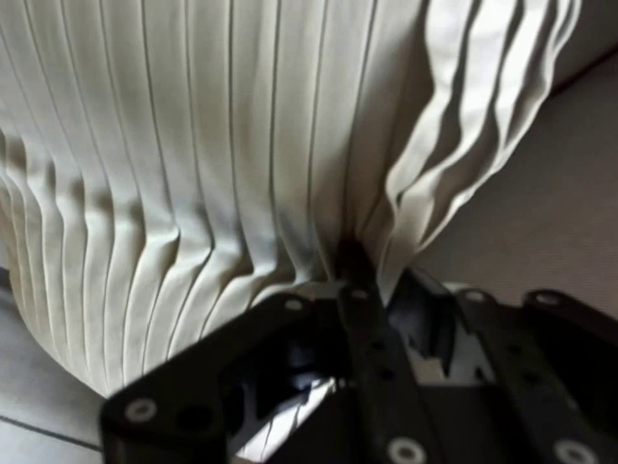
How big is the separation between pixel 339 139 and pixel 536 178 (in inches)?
8.08

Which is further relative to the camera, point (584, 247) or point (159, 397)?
point (584, 247)

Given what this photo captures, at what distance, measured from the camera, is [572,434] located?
0.075 m

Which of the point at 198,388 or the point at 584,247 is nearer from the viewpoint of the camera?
the point at 198,388

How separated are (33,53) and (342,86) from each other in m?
0.110

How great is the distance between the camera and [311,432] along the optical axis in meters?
0.083

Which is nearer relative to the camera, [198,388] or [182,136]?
[198,388]

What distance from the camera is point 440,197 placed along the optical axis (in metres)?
0.160

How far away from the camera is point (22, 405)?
1.351 ft

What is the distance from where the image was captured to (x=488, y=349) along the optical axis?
99 mm

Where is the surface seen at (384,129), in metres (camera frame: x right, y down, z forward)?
(0.023, -0.032, 0.149)

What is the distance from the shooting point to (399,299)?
0.477ft

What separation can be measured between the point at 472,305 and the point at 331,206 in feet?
0.197

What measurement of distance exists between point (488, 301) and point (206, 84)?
106 millimetres

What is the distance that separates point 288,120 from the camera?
0.492ft

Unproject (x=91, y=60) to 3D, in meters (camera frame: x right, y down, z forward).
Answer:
(-0.074, -0.058, 0.155)

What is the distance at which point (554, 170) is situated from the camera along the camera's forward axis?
0.302 metres
